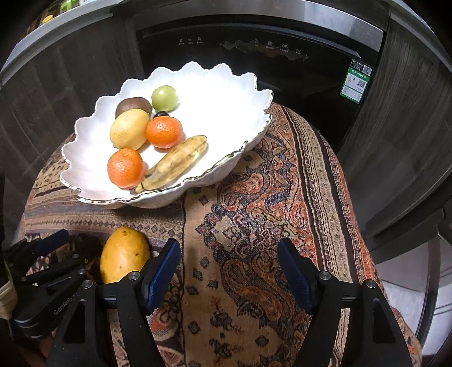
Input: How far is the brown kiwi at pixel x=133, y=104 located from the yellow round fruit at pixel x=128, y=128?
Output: Looks like 6.3 cm.
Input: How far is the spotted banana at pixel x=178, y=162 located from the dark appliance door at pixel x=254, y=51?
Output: Looks like 28.9 cm.
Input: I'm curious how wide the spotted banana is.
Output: Best guess: 2.7 cm.
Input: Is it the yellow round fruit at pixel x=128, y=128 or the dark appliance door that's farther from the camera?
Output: The dark appliance door is further.
